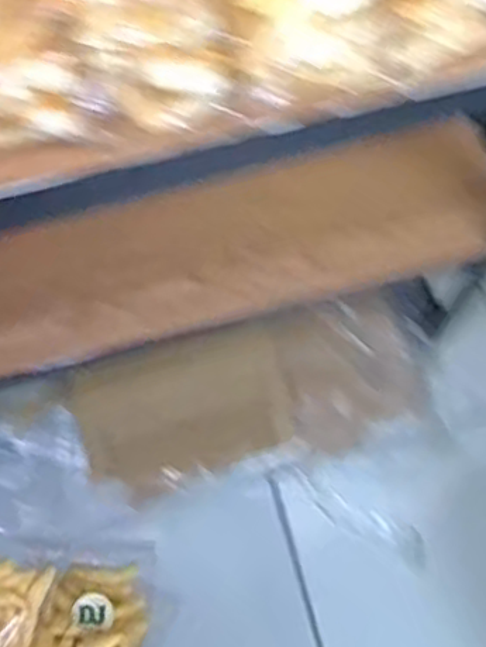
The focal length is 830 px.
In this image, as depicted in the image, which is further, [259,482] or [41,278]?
[259,482]

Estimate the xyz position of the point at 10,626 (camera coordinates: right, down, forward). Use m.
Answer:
(-0.157, 0.202, 0.594)

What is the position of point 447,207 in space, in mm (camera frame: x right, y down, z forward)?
(207, -118, 835)

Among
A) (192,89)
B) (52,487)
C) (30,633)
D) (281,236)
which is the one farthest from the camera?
(52,487)

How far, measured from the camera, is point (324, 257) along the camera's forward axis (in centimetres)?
83.3

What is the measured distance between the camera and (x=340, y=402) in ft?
3.56

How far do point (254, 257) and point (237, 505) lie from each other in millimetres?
555

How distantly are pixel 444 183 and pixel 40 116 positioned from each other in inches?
20.53

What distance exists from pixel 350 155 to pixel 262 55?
0.44 m

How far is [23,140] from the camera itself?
44.7 cm

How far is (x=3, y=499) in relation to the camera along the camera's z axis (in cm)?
116.3

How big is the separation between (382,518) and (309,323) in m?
0.38

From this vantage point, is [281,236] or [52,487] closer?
[281,236]

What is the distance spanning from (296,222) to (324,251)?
0.04 m

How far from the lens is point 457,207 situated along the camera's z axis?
0.83 m

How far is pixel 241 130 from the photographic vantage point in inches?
17.89

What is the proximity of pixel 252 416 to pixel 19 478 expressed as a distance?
34.7cm

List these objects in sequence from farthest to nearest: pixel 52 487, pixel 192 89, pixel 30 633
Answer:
1. pixel 52 487
2. pixel 30 633
3. pixel 192 89

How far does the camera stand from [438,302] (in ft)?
3.74

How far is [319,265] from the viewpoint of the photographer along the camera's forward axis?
0.83 metres

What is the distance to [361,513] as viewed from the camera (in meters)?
1.24

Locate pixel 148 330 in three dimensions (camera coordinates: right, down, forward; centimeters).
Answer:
(-9.0, 0.5, 80.3)

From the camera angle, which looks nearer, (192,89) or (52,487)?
(192,89)
